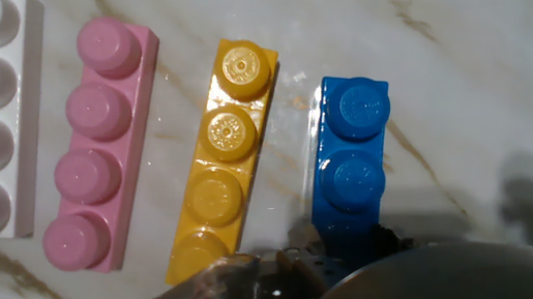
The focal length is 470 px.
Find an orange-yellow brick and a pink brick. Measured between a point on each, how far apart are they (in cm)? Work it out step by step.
Orange-yellow brick: pixel (231, 130), depth ≈ 22.2 cm
Pink brick: pixel (97, 167), depth ≈ 22.2 cm
Difference across the image ≈ 6.5 cm
Depth difference = 22.2 − 22.2 = 0.0 cm
Distance = √(difference across the image² + depth difference²) = √(6.5² + 0.0²) = 6.5 cm
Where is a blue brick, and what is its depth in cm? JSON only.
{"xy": [355, 105], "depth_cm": 19.4}
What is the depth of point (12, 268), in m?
0.258
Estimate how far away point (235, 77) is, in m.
0.222
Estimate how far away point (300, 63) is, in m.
0.260
